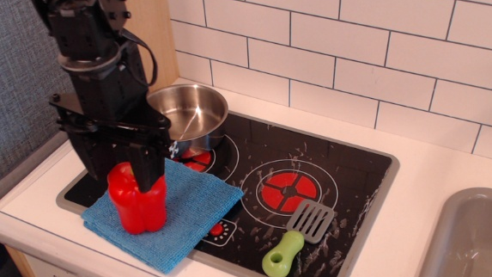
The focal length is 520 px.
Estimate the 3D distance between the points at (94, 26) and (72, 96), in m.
0.085
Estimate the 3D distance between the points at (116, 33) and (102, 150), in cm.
11.2
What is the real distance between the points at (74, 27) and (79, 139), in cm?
9.4
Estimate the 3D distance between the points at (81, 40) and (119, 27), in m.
0.027
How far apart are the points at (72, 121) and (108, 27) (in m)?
0.093
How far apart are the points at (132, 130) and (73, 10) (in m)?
0.097
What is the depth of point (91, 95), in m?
0.357
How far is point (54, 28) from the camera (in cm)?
32.4
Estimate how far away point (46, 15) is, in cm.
32.9
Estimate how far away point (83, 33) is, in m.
0.325
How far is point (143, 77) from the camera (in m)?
0.386
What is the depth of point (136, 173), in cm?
39.1
